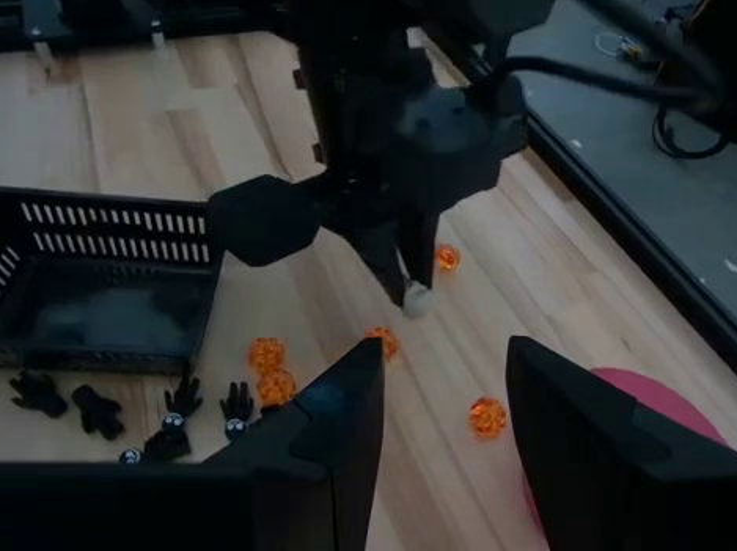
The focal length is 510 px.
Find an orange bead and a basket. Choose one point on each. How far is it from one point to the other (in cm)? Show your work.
Orange bead: pixel (489, 416), depth ≈ 31.5 cm
Basket: pixel (63, 284), depth ≈ 33.8 cm
Difference in the image plane ≈ 29.0 cm
Depth difference = 33.8 - 31.5 = 2.3 cm
Straight-line distance = sqrt(difference in the image plane^2 + depth difference^2) = sqrt(29.0^2 + 2.3^2) = 29.1 cm
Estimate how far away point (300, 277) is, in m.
0.372
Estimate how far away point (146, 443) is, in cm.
27.5
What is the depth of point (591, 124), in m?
2.080
